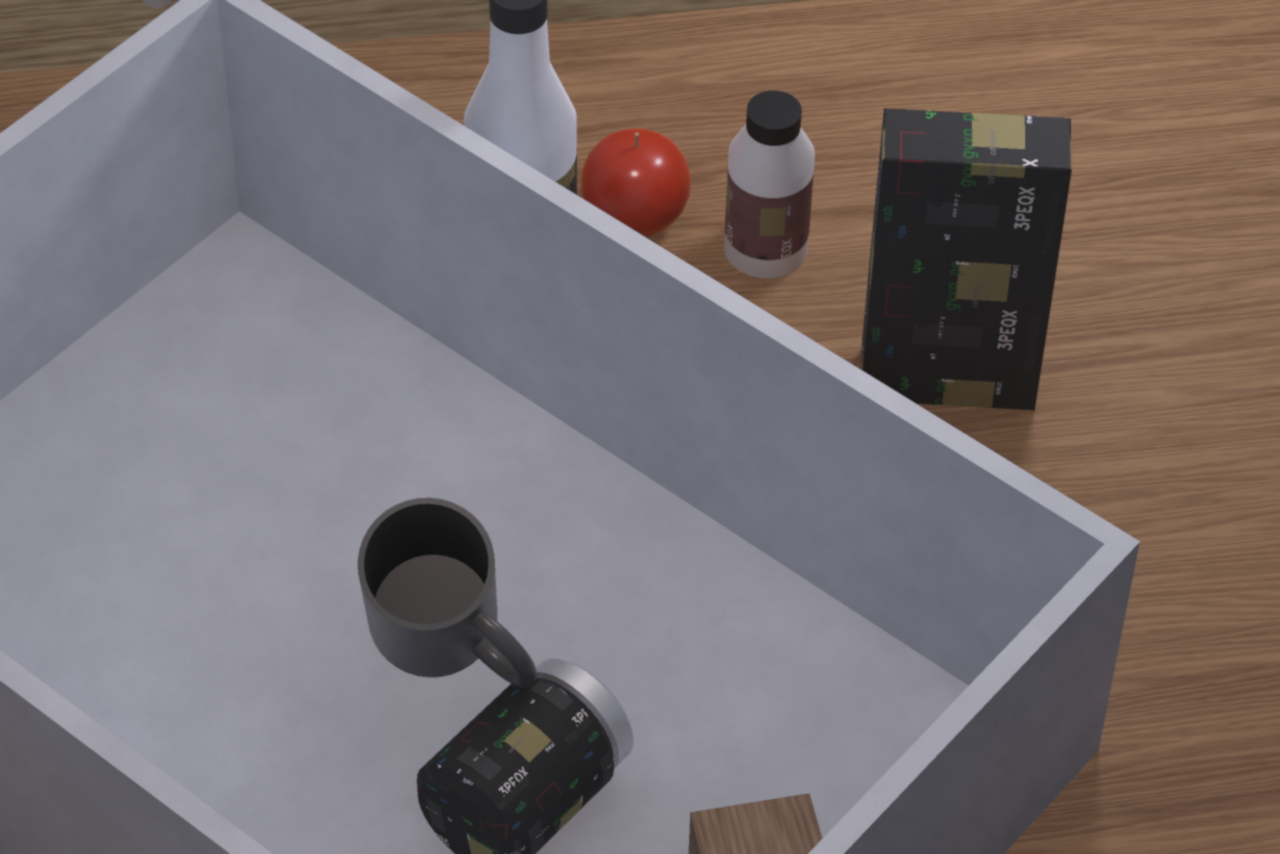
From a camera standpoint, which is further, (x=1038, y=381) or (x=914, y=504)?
(x=1038, y=381)

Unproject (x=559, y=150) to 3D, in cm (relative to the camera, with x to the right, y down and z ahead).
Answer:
(-4.2, -14.6, 186.1)

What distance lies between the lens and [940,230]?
5.986ft

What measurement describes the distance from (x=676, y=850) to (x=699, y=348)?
0.252 metres

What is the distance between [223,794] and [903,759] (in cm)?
37.4

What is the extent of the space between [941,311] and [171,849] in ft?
1.751

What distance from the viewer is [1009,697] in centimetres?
161.6

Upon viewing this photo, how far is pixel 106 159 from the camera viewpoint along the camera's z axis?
1.882 meters

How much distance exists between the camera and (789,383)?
68.77 inches

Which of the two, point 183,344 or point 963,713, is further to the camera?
point 183,344

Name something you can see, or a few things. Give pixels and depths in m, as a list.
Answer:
- mug (433, 585): 1.765 m
- bottle (769, 188): 1.934 m

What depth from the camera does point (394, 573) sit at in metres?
1.767

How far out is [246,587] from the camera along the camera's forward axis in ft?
6.033

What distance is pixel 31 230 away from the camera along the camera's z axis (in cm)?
186.1

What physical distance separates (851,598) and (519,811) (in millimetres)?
241

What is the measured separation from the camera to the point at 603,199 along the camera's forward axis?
1.973m

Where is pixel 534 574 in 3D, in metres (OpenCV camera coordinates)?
(-0.055, 0.077, 1.847)

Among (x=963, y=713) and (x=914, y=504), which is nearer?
(x=963, y=713)
